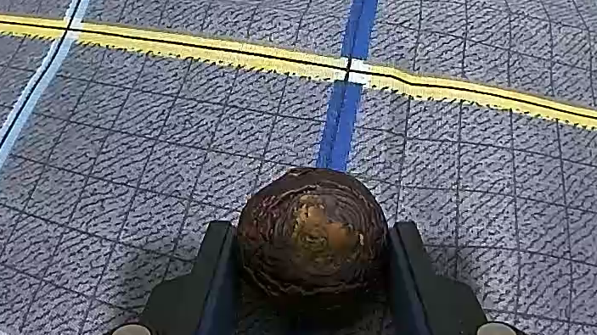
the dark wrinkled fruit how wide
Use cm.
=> 3.2 cm
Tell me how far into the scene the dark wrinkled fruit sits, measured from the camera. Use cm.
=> 10.8 cm
